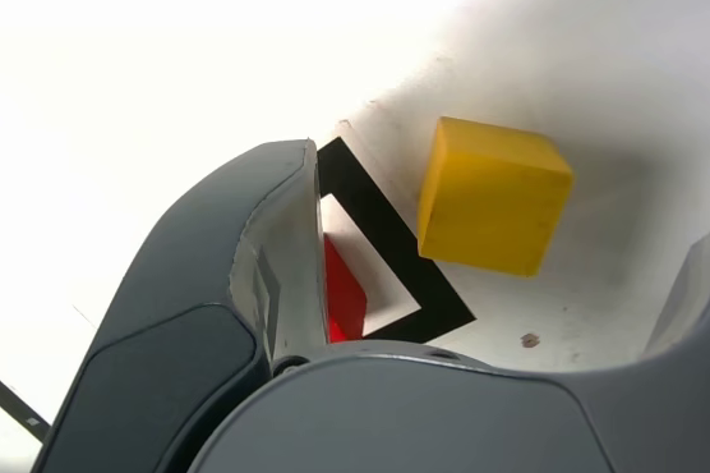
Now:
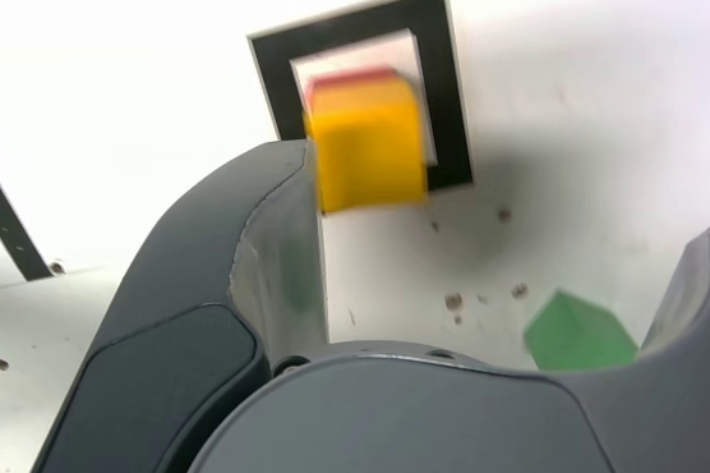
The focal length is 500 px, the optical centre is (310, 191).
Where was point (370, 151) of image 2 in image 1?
hidden
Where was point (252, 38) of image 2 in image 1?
hidden
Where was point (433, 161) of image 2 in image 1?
[415, 307]
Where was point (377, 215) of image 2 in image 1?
hidden
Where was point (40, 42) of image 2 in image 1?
[19, 300]
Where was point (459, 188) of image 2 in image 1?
[458, 326]
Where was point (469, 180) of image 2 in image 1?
[466, 315]
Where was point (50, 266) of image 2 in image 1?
out of view
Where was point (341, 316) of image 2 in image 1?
out of view
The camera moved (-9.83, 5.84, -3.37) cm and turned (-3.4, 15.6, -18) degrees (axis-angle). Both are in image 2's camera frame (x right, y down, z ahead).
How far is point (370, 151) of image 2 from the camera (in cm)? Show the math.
Match in image 1: hidden, so can't triangulate
Estimated depth: about 18.4 cm
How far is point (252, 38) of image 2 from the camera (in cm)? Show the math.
Match in image 1: hidden, so can't triangulate
Estimated depth: about 24.8 cm
